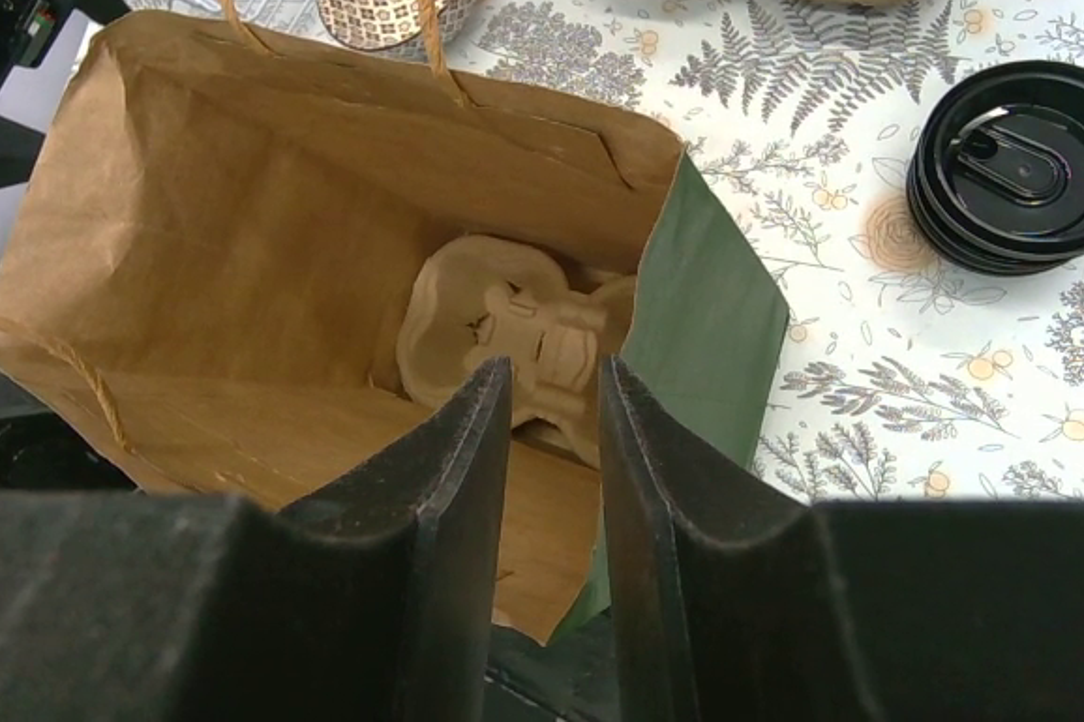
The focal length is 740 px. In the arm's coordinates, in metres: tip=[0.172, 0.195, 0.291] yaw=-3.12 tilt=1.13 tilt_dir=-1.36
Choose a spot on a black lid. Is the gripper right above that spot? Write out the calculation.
Black lid: pixel (1032, 169)
Going straight down, the gripper lands at: (756, 419)
Offset right in the picture: about 0.133 m
Offset up in the picture: about 0.103 m
Picture right, in the arm's axes = (cos(yaw), sin(yaw)) = (cos(-3.12), sin(-3.12)) = (-1.000, -0.022)
Picture up, in the arm's axes = (-sin(yaw), cos(yaw)) = (0.022, -1.000)
Move = offset right * picture right + offset up * picture up = 0.133 * (-1.000, -0.022) + 0.103 * (0.022, -1.000) = (-0.131, -0.106) m
Goal = tip + move = (0.172, 0.195) + (-0.131, -0.106) = (0.041, 0.089) m
Length of the move = sqrt((-0.131)^2 + (-0.106)^2) = 0.169 m
Lined up (within 0.02 m)? 0.169 >= 0.02, so no
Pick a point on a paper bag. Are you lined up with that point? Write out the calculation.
Paper bag: pixel (244, 195)
Going straight down, the gripper lands at: (756, 419)
Offset right in the picture: about -0.179 m
Offset up in the picture: about 0.089 m
Picture right, in the arm's axes = (cos(yaw), sin(yaw)) = (cos(-3.12), sin(-3.12)) = (-1.000, -0.022)
Picture up, in the arm's axes = (-sin(yaw), cos(yaw)) = (0.022, -1.000)
Move = offset right * picture right + offset up * picture up = -0.179 * (-1.000, -0.022) + 0.089 * (0.022, -1.000) = (0.181, -0.085) m
Goal = tip + move = (0.172, 0.195) + (0.181, -0.085) = (0.353, 0.110) m
Length of the move = sqrt(0.181^2 + (-0.085)^2) = 0.200 m
Lined up (within 0.02 m)? 0.200 >= 0.02, so no
